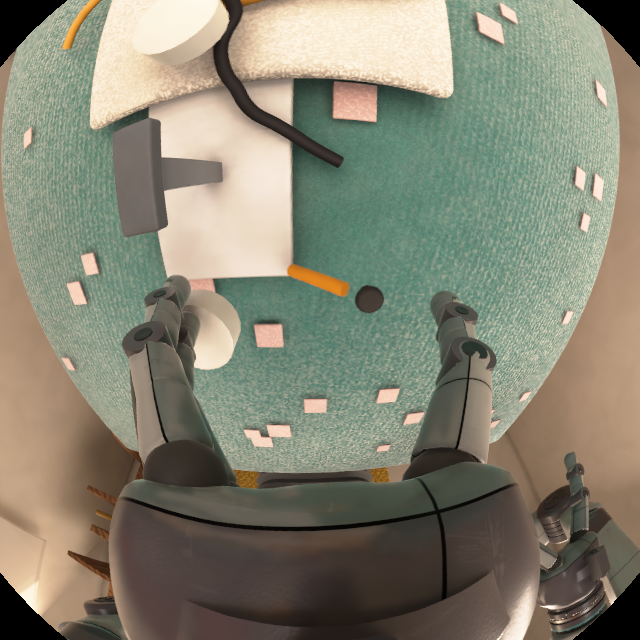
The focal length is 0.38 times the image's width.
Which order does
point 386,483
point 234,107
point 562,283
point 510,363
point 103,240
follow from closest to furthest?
point 386,483, point 234,107, point 103,240, point 562,283, point 510,363

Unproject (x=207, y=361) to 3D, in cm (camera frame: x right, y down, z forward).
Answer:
(-7.6, 2.8, 15.2)

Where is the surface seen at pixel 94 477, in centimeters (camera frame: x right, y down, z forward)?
(-165.0, 115.3, 97.5)

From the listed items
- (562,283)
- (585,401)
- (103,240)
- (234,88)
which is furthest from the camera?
(585,401)

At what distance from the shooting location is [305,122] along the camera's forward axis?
149mm

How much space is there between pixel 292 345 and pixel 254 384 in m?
0.082

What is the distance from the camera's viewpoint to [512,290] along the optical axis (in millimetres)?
238

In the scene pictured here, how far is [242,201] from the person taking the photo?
16.6 cm

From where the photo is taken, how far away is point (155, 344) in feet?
0.207

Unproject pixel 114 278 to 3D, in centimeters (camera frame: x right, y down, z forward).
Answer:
(-23.2, -4.7, 20.6)

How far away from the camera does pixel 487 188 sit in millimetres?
175

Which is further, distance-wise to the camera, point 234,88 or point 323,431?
point 323,431

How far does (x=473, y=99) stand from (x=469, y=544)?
11.10 inches

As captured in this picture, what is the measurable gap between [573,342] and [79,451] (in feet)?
12.001

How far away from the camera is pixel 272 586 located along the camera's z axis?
0.015 m

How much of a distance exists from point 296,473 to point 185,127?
25.08 inches

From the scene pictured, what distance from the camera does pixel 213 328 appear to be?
0.138m

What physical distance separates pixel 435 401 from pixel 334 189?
0.576ft

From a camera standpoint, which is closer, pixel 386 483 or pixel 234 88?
pixel 386 483

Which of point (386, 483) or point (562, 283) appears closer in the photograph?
point (386, 483)

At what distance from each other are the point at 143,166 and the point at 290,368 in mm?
250

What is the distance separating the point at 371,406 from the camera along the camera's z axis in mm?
333

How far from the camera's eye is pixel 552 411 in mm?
1280
